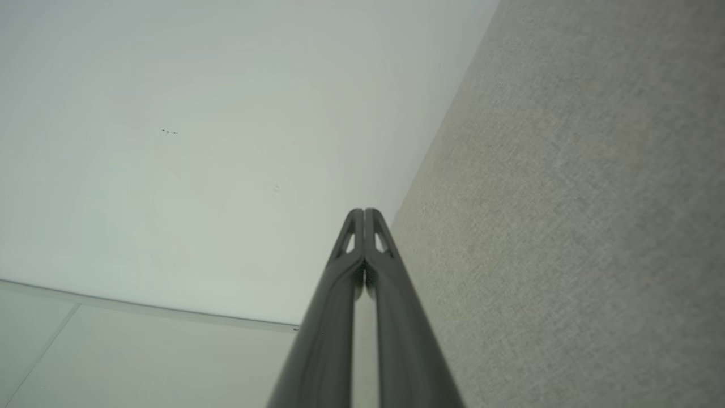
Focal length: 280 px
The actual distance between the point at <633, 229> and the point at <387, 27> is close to 47.6 cm.
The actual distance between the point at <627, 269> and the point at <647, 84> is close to 9.2 cm.
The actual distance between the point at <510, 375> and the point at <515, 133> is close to 17.5 cm.
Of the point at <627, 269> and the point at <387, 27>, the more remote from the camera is the point at <387, 27>.
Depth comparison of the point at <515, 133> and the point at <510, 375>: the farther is the point at <515, 133>.
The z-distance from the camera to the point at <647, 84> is 13.1 cm.
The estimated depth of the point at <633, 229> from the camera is 12.5 cm.
